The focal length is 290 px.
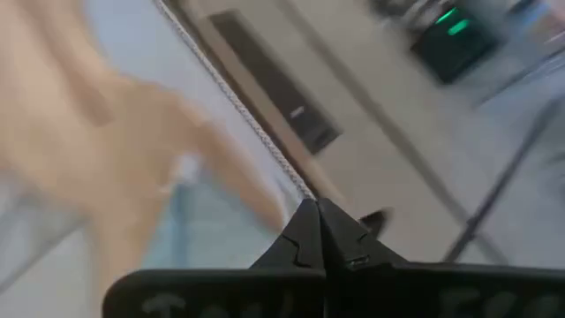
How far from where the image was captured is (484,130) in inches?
93.00

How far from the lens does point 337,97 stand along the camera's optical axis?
6.167 ft

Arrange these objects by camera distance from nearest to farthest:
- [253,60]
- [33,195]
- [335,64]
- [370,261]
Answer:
[370,261] → [33,195] → [253,60] → [335,64]

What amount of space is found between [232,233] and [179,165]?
0.125 metres

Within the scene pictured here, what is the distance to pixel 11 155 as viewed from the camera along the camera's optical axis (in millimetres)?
346

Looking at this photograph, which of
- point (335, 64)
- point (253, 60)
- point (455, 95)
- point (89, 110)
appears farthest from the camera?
point (455, 95)

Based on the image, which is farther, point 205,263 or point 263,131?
point 263,131

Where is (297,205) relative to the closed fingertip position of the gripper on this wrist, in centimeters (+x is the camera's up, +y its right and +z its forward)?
(-5.3, 1.0, 35.2)

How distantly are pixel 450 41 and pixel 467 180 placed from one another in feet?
3.678

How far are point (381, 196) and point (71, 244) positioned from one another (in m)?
1.545

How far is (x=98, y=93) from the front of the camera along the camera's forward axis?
42.1cm

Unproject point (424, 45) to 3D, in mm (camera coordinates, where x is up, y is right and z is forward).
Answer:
(968, 1175, 2400)

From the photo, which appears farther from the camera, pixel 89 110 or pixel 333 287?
pixel 89 110

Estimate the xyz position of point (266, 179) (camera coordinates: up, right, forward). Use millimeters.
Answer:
(-31, -29, 462)

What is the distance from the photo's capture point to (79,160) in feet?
1.221

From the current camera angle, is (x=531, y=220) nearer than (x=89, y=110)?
No

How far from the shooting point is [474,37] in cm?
215.8

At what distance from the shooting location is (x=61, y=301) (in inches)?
11.96

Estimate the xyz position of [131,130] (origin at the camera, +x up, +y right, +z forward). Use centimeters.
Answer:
(4.4, -22.1, 41.5)

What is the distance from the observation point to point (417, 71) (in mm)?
2380

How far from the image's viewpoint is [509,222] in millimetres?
1973

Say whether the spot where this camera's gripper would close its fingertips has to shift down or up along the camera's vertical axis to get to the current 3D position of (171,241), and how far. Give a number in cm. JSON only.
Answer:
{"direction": "down", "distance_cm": 8.6}

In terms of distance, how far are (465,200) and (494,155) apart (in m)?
0.651

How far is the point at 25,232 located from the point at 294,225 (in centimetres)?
38.2

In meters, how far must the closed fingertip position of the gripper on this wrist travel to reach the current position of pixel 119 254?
0.327

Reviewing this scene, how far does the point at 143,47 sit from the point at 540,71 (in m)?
3.125

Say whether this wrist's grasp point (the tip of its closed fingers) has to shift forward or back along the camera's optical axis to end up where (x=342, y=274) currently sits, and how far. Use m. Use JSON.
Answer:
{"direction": "back", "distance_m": 0.043}
